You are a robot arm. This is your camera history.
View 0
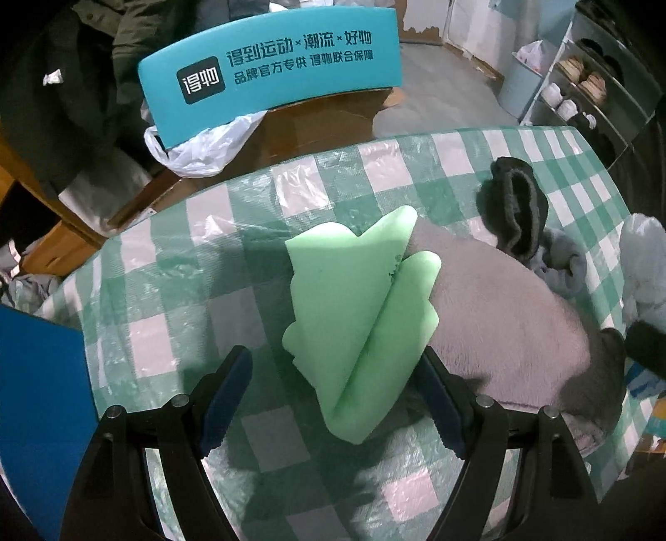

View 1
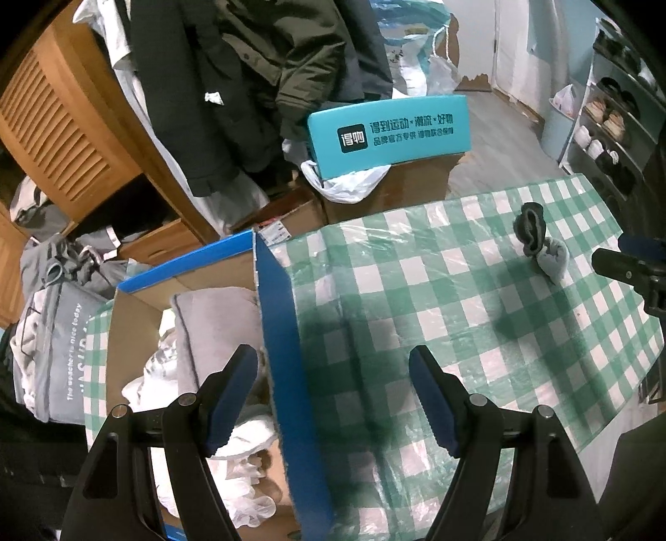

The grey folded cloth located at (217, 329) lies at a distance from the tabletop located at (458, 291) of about 273 mm.
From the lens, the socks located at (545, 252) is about 262 mm away.
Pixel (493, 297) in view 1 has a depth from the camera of 274 mm.
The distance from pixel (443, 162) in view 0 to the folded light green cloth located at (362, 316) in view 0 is 134 mm.
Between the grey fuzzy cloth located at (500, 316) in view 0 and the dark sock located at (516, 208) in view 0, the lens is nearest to the grey fuzzy cloth.
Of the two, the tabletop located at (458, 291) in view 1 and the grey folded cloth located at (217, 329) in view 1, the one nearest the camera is the grey folded cloth.
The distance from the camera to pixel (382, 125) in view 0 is 679 mm.
